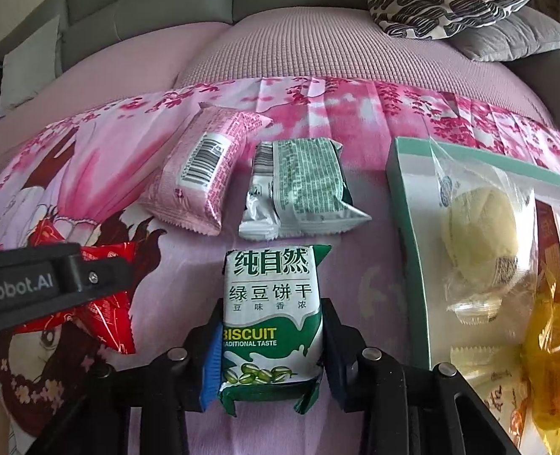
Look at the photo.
(1) What's the depth of the surface at [342, 228] in this frame? Answer in mm.
Solution: Approximately 133 millimetres
(2) How far is the surface at [237, 299] from me, looking through this camera? Answer in mm.
Solution: Approximately 102 millimetres
(3) The surface at [179, 272] is how far from the surface at [416, 347]? Answer in mm.
Solution: Approximately 132 millimetres
(4) How far does the surface at [416, 347] lie from the point of view of this shot? Answer in mm.
Solution: Approximately 100 millimetres
